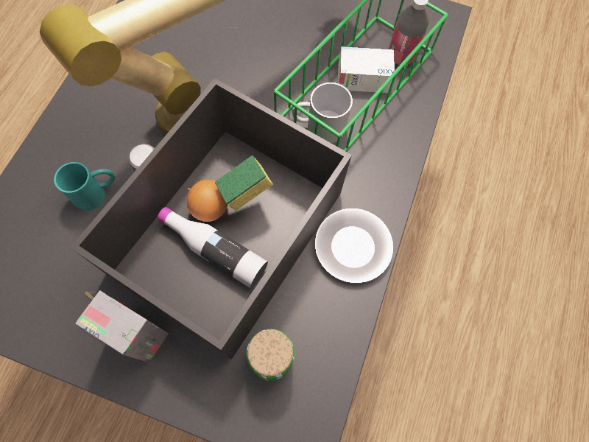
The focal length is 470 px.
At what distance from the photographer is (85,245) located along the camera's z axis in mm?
787

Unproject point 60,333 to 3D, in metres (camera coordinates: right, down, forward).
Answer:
(-0.438, 0.210, 0.883)

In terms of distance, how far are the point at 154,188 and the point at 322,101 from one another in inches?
16.08

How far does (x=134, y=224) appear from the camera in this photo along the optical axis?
898mm

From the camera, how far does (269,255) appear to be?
3.104 ft

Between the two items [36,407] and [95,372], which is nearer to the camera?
[95,372]

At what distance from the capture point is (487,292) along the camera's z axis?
162.7 centimetres

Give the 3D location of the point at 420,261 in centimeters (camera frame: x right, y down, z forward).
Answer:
(44.4, 14.1, 166.0)

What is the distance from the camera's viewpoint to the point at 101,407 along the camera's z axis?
1.46 meters

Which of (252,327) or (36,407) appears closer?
(252,327)

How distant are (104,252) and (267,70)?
55.9cm

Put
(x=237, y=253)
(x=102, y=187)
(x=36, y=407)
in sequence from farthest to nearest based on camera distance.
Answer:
(x=36, y=407) → (x=102, y=187) → (x=237, y=253)

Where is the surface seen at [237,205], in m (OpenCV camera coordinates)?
(-0.107, -0.030, 0.885)

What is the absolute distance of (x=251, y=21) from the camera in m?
1.16

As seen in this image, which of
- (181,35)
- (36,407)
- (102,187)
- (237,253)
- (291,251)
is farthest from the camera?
(36,407)

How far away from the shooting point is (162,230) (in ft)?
3.14

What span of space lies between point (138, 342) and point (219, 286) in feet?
0.67

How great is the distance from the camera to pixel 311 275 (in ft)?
3.07

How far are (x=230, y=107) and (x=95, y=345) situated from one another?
0.52 metres

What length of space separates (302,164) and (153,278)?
0.37 meters

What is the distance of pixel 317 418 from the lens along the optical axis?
2.767 ft

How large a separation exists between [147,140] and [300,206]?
367 millimetres
